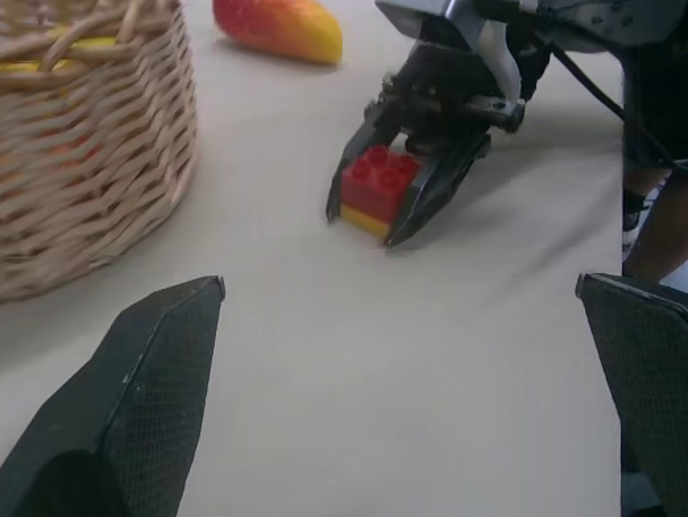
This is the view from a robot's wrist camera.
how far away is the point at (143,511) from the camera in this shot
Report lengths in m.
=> Approximately 0.064 m
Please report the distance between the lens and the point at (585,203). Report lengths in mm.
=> Approximately 299 mm
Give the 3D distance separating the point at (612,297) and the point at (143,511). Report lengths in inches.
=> Approximately 3.2 in
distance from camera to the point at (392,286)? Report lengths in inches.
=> Approximately 9.7 in
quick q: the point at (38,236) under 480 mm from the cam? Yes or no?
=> Yes
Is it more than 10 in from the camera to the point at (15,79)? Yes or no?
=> No
